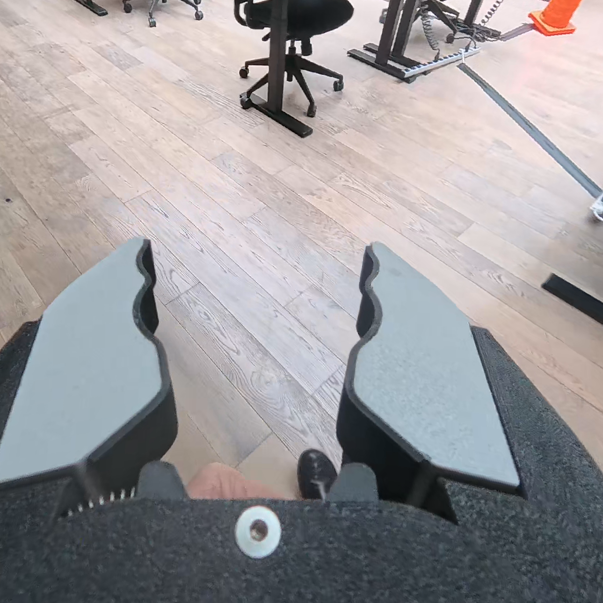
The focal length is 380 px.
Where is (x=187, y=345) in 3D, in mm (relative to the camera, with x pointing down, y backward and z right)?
(148, -1300, -404)

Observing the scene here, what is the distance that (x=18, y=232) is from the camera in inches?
58.72

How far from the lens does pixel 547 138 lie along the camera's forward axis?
227.3cm

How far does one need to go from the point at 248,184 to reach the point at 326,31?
942 mm

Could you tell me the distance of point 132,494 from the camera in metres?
0.070

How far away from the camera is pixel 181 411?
1.178m

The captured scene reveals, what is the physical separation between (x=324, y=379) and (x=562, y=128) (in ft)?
7.328

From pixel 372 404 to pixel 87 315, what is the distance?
66mm

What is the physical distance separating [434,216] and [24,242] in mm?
1823

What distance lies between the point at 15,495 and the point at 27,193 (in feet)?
6.824

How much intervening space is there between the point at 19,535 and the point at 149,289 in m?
0.058

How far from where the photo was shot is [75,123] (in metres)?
1.958

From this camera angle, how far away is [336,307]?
1462mm

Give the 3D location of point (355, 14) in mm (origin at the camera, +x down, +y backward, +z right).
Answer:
(-2576, -3217, 472)

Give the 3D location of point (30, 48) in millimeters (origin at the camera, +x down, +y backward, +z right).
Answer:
(-1856, -2419, -1987)

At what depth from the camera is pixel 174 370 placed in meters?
1.247

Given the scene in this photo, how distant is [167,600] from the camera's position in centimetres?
4.5

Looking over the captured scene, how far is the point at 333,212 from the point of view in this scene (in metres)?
1.754
